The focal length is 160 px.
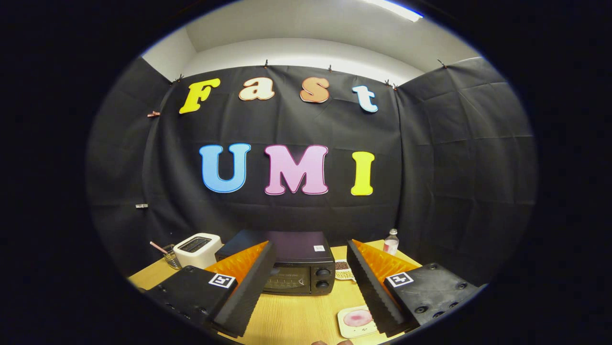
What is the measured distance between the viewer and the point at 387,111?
1.03 meters

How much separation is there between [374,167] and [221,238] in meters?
1.10

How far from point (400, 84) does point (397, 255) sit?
5.515ft

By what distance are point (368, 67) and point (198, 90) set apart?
5.088 feet

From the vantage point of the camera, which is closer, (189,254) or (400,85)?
(189,254)

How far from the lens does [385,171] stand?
3.266 feet

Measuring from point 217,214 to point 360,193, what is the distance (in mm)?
877

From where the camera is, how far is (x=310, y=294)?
13.38 inches

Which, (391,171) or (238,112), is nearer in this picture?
(238,112)

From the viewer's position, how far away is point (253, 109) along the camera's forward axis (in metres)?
0.84

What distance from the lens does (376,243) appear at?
741mm

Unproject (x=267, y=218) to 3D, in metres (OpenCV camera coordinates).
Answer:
(-0.238, 0.253, 0.831)

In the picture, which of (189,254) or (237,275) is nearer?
(237,275)

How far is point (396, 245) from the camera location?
0.50 meters

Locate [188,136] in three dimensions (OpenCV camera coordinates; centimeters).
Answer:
(-78.4, -30.8, 74.2)

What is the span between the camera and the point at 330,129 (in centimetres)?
92.8

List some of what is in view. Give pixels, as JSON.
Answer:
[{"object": "wooden table", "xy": [291, 316]}, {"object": "black cloth wall", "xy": [454, 168]}, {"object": "small pale square plate", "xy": [345, 328]}]

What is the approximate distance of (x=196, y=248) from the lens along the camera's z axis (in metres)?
0.37
